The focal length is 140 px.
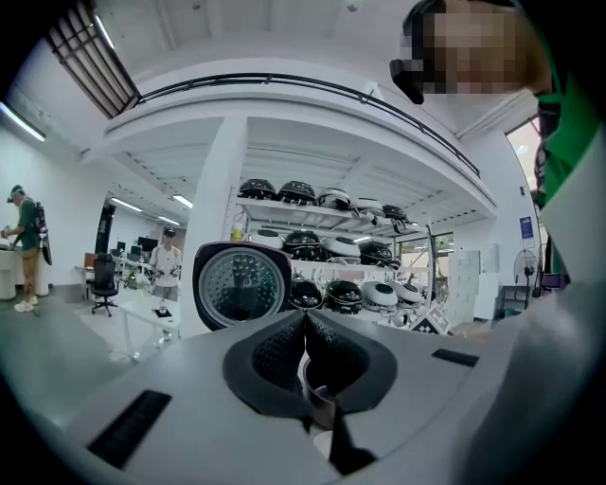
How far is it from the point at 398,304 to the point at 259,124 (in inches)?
87.86

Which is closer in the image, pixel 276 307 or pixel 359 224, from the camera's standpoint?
pixel 276 307

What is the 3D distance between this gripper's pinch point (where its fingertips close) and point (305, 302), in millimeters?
1062

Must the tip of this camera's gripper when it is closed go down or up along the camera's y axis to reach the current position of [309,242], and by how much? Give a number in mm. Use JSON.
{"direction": "up", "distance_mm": 58}

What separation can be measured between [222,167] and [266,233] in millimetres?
613

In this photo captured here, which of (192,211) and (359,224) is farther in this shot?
(359,224)

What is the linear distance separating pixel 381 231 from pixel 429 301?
99.4 cm

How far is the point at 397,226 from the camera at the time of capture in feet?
3.804

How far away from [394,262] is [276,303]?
1127 millimetres

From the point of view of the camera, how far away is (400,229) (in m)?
1.152

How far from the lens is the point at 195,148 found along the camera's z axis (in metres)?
1.613

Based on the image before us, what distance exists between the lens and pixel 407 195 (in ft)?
8.441

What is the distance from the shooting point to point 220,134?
93.5 centimetres

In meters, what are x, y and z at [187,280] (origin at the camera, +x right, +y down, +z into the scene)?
(-0.774, 0.258, 0.797)

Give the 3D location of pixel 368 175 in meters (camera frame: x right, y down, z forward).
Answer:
(1.116, -1.137, 2.174)

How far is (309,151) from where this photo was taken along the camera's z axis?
1771 millimetres

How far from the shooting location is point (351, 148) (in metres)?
1.354

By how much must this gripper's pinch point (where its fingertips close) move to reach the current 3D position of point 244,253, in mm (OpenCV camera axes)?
(-161, -25, 252)

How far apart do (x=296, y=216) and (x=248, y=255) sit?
102.2 cm

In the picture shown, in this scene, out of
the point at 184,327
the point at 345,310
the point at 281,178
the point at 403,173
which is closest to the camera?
the point at 184,327

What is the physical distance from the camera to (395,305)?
119.8 cm

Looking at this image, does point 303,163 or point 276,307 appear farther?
point 303,163

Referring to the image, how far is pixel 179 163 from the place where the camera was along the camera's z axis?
1896mm

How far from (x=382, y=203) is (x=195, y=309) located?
12.330ft

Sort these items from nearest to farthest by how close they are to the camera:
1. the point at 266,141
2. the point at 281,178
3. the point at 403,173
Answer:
1. the point at 266,141
2. the point at 403,173
3. the point at 281,178

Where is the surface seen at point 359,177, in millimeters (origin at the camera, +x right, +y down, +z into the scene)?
(877, -1014, 2031)

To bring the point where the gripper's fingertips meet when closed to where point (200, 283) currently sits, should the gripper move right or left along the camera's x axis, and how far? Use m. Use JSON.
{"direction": "left", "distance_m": 0.279}
